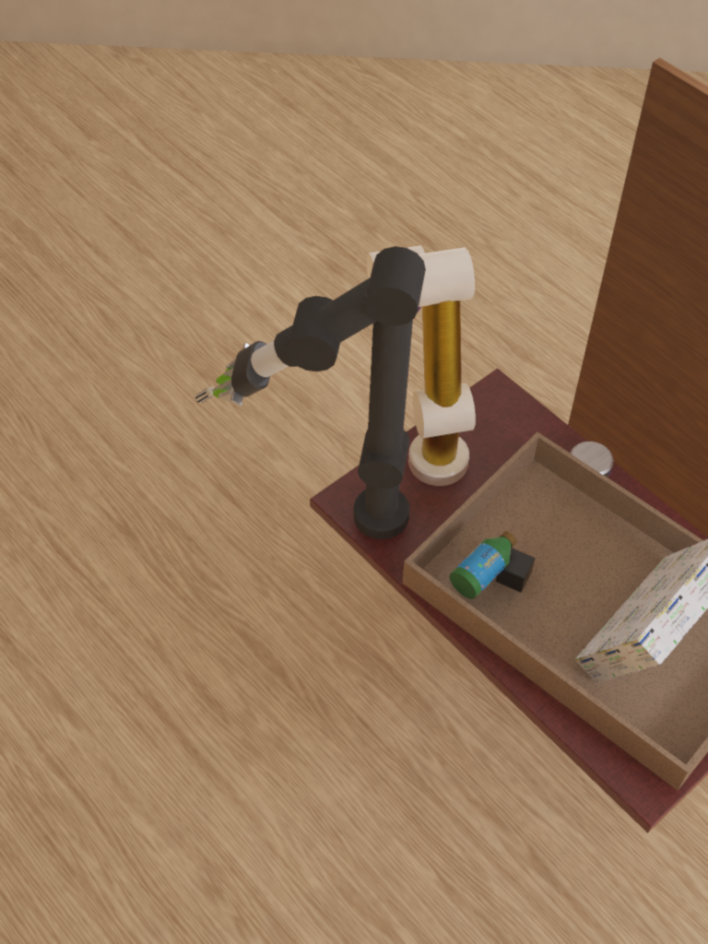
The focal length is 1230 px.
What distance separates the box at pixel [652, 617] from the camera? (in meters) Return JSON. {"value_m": 2.02}
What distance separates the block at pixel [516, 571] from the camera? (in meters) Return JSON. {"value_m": 2.24}
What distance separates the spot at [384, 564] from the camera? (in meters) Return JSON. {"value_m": 2.31}
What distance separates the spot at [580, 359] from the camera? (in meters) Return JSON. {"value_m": 3.54}
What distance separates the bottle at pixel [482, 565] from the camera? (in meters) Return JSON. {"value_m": 2.18}
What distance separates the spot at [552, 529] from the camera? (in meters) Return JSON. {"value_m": 2.35}
